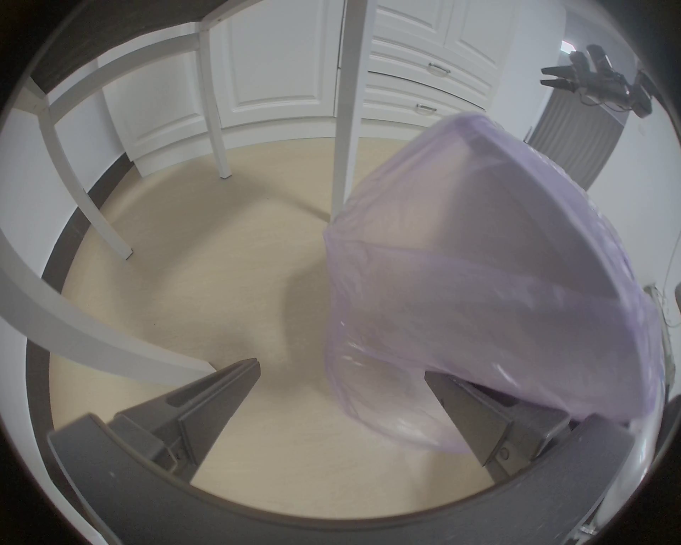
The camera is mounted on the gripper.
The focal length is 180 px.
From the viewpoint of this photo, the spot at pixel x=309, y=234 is 33.3 centimetres away.
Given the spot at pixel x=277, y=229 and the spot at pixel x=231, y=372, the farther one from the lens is the spot at pixel x=277, y=229.
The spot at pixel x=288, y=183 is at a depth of 42.0 centimetres.
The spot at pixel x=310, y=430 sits 17.4 centimetres from the camera.
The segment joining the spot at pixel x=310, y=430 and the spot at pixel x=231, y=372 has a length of 17.4 centimetres.
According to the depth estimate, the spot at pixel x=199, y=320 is 22.9 centimetres from the camera.
